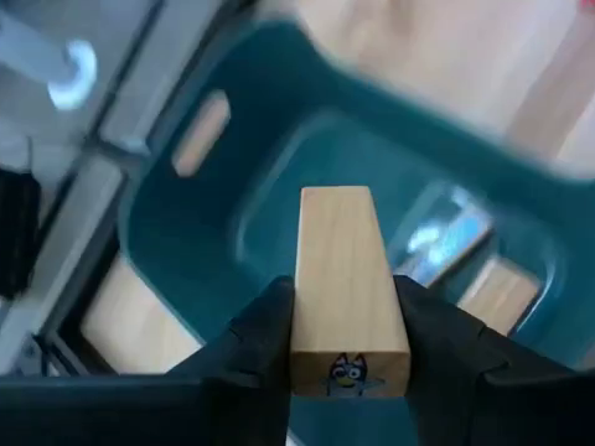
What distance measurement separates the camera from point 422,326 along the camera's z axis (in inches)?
3.06

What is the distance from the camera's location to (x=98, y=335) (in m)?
0.305

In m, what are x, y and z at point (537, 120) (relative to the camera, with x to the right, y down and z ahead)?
(0.126, -0.054, 0.209)

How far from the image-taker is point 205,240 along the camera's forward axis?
254 millimetres

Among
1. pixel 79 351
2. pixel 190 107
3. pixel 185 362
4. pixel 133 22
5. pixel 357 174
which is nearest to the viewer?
pixel 185 362

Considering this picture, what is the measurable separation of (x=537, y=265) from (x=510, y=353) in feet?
0.497

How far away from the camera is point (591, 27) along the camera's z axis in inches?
8.09

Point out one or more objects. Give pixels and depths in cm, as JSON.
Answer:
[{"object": "teal tray", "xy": [273, 212], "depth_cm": 26.1}, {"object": "light-wood block", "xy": [343, 268], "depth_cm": 10.1}]

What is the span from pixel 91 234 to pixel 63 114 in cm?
183.2

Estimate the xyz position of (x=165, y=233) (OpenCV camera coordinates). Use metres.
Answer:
(-0.076, 0.006, 0.232)

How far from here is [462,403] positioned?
2.48 inches

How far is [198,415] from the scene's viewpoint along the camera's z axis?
36 millimetres

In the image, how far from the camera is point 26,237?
1667mm

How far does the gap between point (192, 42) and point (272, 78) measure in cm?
10.8

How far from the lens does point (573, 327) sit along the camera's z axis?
18.2cm

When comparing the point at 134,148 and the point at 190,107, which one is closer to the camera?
the point at 190,107

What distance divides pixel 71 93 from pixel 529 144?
2.011 metres

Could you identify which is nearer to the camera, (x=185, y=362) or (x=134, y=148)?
(x=185, y=362)
